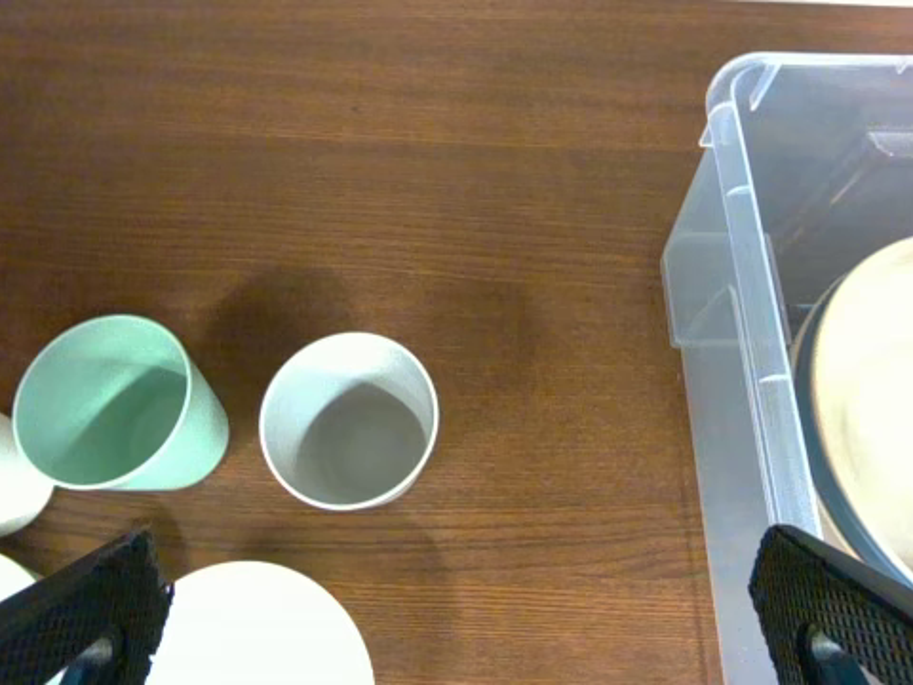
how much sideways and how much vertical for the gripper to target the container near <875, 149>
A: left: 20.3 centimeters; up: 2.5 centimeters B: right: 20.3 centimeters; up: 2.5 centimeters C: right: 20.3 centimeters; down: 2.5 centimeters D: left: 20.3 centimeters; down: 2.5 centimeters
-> B
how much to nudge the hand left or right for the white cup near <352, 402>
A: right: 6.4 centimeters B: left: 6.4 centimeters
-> B
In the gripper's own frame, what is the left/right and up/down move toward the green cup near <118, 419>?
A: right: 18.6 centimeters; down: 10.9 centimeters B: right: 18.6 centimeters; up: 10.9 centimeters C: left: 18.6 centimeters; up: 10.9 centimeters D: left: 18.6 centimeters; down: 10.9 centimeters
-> D
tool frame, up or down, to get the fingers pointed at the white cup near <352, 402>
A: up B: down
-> B
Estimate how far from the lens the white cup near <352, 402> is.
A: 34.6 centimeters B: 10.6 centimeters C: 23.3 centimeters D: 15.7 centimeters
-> A
